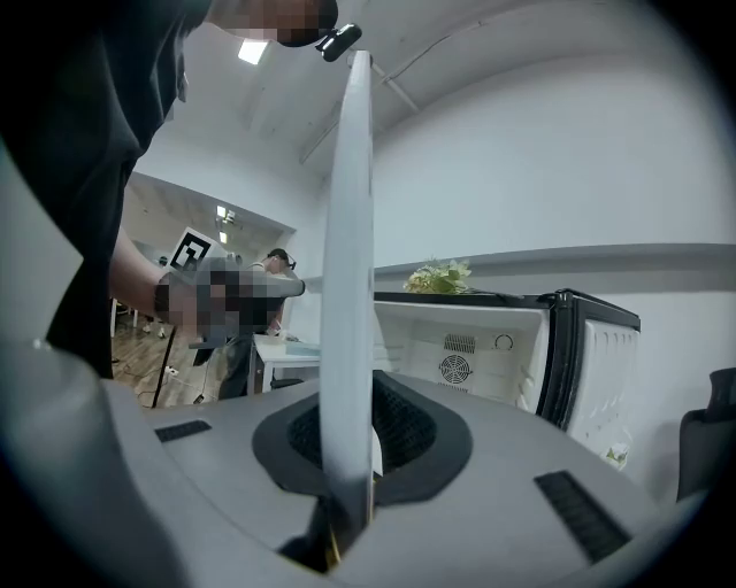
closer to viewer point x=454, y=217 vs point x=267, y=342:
Point x=454, y=217.
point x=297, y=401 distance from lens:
0.07 meters.
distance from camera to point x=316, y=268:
1.95 meters.
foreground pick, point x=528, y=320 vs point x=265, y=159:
Point x=528, y=320.
